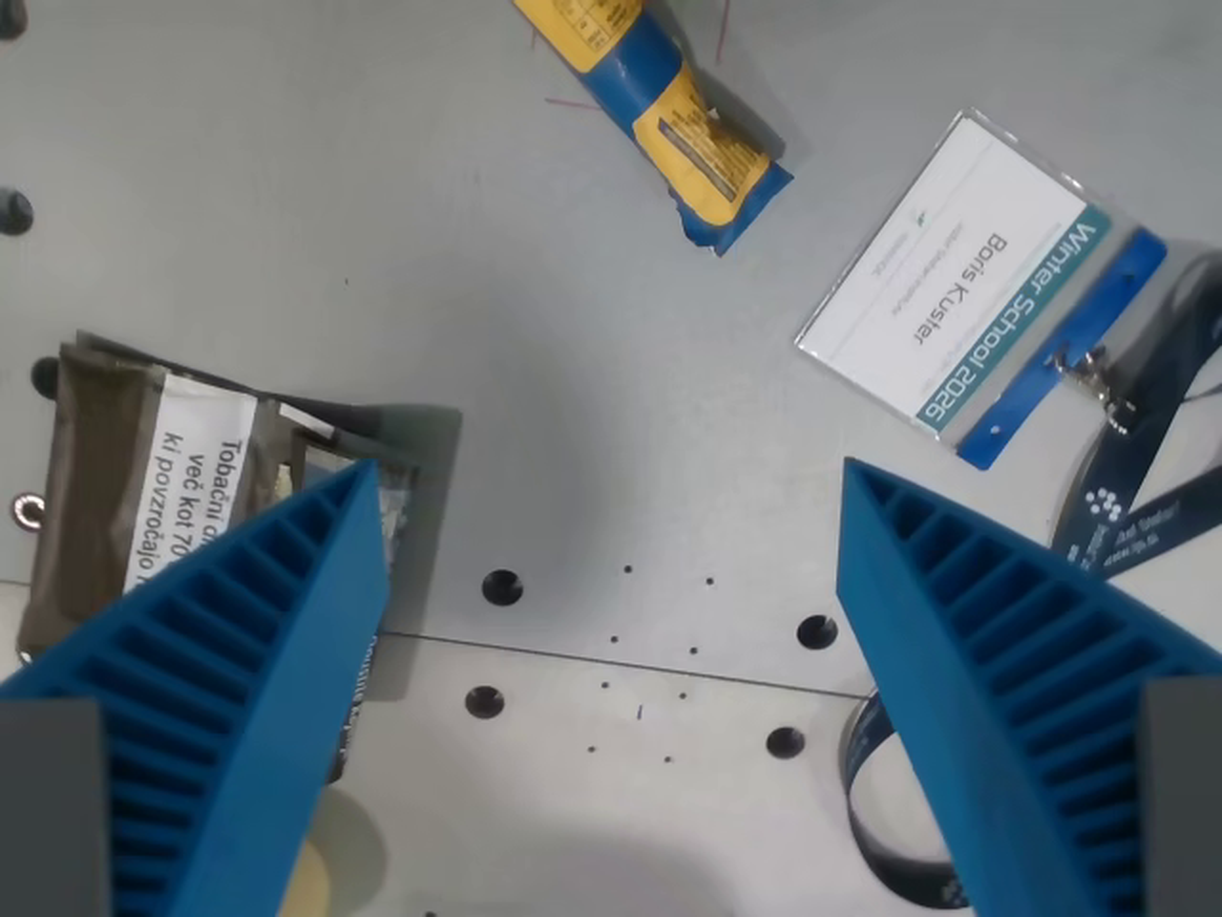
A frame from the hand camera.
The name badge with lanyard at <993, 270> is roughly 9.7 cm across.
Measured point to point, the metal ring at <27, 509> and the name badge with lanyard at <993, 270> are 40.2 cm apart.
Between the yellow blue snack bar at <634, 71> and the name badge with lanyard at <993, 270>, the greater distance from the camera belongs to the name badge with lanyard.
